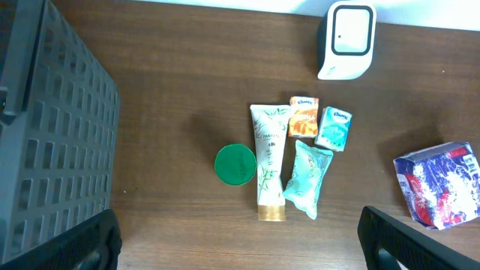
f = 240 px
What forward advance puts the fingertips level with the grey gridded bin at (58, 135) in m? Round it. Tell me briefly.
That'd be 0.17 m.
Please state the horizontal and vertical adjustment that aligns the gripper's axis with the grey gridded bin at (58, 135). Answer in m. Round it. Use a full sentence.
It's 0.20 m left and 0.05 m down in the gripper's frame.
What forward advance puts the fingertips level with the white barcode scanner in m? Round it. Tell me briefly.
That'd be 0.40 m.
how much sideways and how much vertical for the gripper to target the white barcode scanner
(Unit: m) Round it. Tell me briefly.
Just 0.19 m right and 0.04 m up.
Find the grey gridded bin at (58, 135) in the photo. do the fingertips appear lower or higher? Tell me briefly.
In the photo, the fingertips appear lower than the grey gridded bin at (58, 135).
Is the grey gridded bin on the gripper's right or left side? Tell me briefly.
I'm going with left.
